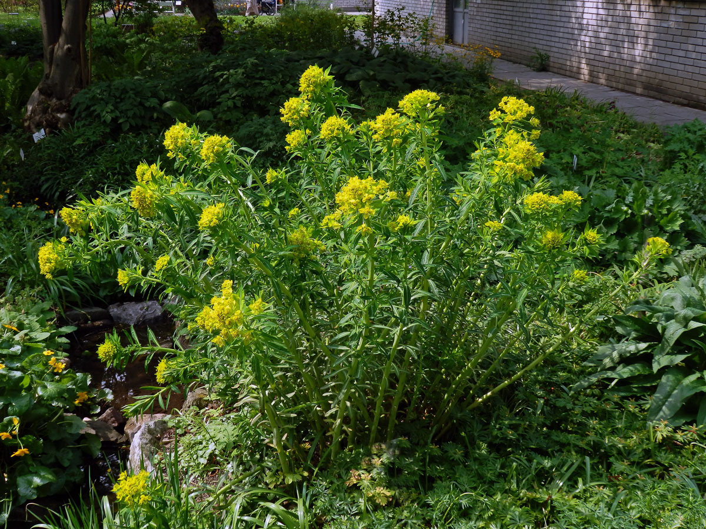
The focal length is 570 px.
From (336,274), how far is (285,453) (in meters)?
0.84

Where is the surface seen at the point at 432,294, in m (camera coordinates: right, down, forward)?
(0.31, 0.12, 2.22)

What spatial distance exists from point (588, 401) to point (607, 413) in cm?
11

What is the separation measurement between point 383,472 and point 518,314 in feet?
2.83

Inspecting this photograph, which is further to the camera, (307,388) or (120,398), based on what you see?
(120,398)

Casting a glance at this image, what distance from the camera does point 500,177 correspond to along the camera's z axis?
220 cm

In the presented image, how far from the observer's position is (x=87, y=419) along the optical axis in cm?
348

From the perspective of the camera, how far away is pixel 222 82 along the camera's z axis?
24.1ft

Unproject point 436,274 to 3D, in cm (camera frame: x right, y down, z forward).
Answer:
(35, 4, 236)

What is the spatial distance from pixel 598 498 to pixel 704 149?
4.36 meters

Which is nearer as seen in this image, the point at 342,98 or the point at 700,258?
the point at 342,98

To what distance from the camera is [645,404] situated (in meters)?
2.83

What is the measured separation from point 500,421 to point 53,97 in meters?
6.74

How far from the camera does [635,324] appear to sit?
10.2 ft

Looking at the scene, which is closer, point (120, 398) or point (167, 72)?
point (120, 398)

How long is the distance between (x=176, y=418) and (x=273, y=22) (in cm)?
1573

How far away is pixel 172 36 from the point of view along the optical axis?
11.2 meters

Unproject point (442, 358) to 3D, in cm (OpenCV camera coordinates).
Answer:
(40, 42, 254)

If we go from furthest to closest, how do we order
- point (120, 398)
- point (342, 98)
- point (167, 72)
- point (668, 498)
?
point (167, 72), point (120, 398), point (342, 98), point (668, 498)

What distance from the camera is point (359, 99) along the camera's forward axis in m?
7.42

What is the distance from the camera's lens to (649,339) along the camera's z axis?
3084mm

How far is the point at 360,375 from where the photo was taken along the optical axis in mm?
2201

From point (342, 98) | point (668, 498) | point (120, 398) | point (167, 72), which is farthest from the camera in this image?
point (167, 72)
